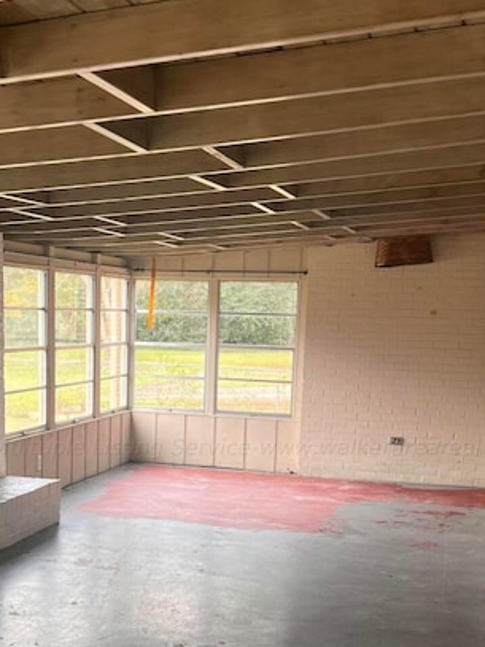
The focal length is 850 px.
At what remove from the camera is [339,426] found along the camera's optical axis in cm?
1047

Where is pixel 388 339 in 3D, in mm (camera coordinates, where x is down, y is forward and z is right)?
(220, 10315, 1725)

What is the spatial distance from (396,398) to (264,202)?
445 cm

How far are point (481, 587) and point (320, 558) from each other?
1.31 metres

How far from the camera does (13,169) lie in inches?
209

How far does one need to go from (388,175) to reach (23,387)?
4.59m

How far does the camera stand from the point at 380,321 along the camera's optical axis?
1033 centimetres

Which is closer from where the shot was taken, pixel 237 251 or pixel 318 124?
pixel 318 124

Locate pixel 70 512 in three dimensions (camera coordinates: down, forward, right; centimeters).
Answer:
(192, 833, -174)

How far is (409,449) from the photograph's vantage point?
10.3 metres

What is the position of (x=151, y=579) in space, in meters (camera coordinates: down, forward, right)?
(1.96, 6.26, -0.69)

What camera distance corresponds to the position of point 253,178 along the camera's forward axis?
18.1ft

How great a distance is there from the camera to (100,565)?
658 centimetres

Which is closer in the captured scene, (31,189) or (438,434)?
(31,189)

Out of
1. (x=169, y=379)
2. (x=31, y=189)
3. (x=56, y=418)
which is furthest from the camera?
(x=169, y=379)

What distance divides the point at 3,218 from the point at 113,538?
293 cm

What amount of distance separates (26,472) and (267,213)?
12.3 ft

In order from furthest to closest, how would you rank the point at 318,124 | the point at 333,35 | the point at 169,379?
the point at 169,379 → the point at 318,124 → the point at 333,35

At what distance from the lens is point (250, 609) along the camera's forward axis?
5709 mm

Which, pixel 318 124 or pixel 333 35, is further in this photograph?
pixel 318 124

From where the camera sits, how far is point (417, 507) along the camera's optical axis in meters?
9.05

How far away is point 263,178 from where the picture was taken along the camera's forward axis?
5512 mm

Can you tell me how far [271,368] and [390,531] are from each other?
338 centimetres
